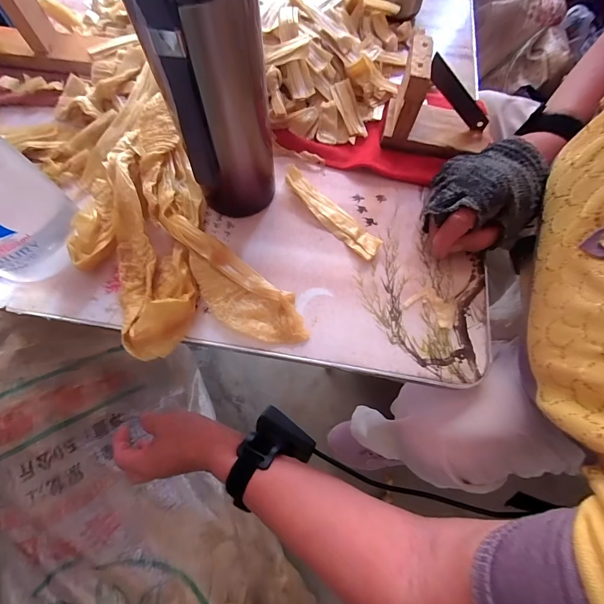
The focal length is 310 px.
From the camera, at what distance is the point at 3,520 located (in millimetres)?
437

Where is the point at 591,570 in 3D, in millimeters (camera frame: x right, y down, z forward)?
(130, 121, 141)

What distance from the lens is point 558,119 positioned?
0.954ft

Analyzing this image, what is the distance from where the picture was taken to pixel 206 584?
1.391ft

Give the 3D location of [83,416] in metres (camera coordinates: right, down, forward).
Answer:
(-0.336, 0.176, 0.481)

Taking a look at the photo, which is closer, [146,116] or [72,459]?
[146,116]

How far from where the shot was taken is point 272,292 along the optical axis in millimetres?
277

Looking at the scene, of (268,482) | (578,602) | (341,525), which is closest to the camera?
(578,602)

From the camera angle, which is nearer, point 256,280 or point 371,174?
point 256,280

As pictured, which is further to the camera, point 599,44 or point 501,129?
point 501,129

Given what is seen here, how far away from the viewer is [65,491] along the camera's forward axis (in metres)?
0.429

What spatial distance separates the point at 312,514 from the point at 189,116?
0.310 meters

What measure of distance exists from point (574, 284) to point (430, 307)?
100 mm

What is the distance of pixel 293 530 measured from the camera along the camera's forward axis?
9.93 inches

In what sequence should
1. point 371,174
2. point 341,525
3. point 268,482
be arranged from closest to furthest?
point 341,525 → point 268,482 → point 371,174

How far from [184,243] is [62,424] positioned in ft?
1.266

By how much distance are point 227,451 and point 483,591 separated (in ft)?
0.701

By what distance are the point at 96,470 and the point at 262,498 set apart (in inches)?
12.87

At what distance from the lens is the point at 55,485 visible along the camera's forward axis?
426 millimetres

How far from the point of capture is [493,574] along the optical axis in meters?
0.173

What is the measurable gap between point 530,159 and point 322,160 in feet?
0.627

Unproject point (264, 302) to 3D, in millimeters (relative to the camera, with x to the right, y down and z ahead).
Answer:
(-33, 0, 277)

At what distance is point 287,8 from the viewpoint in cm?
33.2
